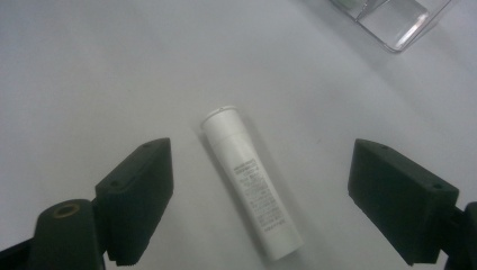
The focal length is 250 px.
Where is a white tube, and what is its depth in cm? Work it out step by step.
Pixel: (223, 125)
Edges: (214, 110), (287, 254)
Span in the image = sqrt((287 - 214)**2 + (254 - 110)**2) = 161 px
Physical span ~ 8.7 cm
Distance = focal length * physical span / span in the image = 250 * 8.7 / 161 = 13.5 cm
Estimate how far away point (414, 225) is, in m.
0.066
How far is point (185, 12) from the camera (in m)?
0.204
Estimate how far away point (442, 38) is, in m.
0.196
